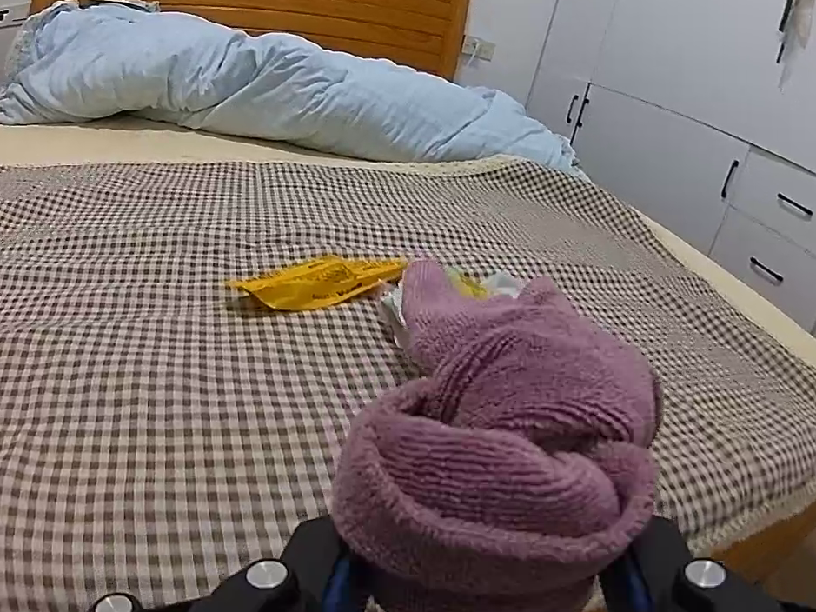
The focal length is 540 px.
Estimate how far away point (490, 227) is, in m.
0.84
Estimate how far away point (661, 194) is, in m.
1.70
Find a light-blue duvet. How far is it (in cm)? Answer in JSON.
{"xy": [95, 62], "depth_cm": 86.0}
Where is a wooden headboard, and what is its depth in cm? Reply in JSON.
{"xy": [365, 3], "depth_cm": 177.1}
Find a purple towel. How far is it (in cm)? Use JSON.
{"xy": [495, 482], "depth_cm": 8.0}
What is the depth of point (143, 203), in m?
0.62
